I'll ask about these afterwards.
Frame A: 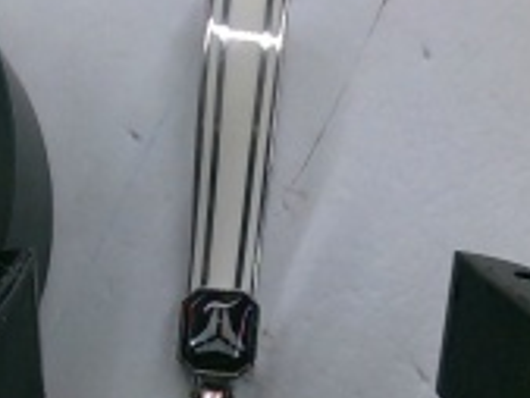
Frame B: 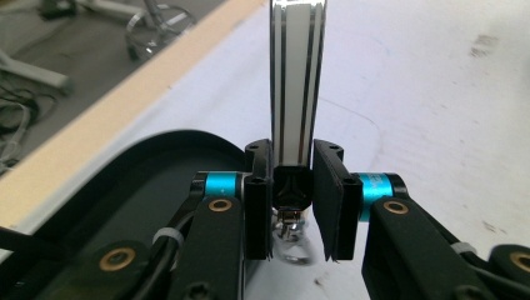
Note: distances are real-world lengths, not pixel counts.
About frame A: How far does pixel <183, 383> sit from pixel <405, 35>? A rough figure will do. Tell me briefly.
The distance from pixel <405, 35> to pixel <183, 383> is 97 mm.
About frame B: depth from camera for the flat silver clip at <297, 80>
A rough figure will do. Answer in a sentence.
The camera sees the flat silver clip at <297, 80> at a depth of 83 mm.
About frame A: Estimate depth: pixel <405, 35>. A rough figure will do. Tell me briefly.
The distance from the camera to pixel <405, 35> is 172 mm.
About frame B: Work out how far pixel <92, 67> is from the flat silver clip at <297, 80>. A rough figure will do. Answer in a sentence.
A straight line from pixel <92, 67> to the flat silver clip at <297, 80> would be 1674 mm long.
